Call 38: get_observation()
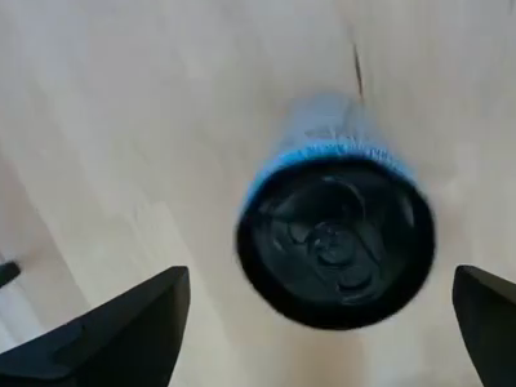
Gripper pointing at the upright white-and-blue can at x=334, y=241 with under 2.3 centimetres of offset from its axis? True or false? True.
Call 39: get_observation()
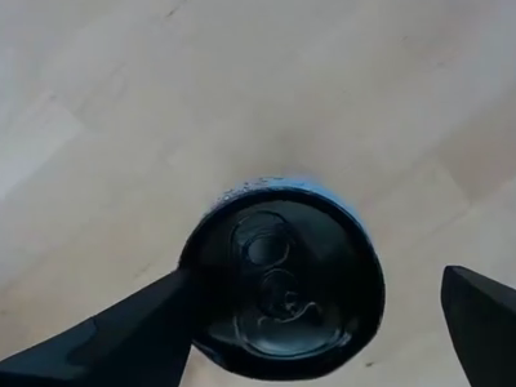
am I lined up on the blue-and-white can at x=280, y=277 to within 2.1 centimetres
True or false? True.
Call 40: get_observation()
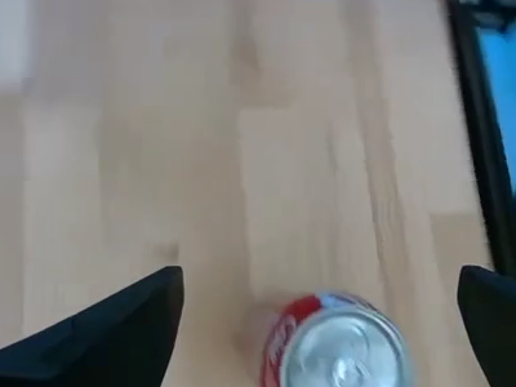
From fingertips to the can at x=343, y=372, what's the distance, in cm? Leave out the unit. 7.2
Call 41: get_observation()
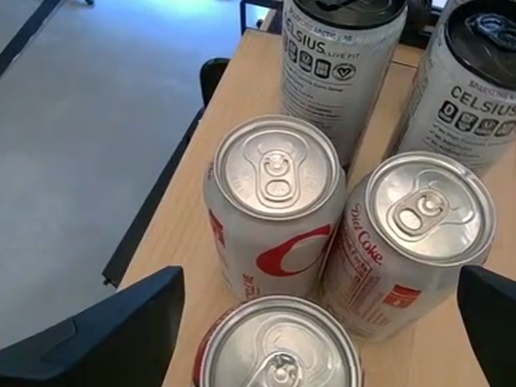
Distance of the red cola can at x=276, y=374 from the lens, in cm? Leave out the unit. 13.6
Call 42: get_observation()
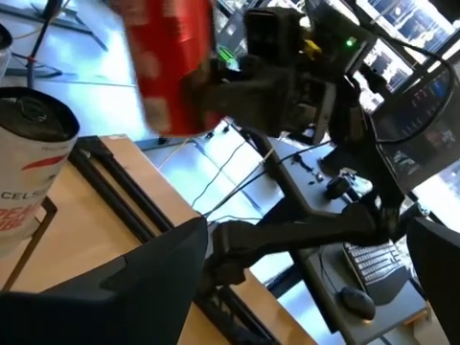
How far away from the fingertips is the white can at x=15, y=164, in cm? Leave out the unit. 21.2
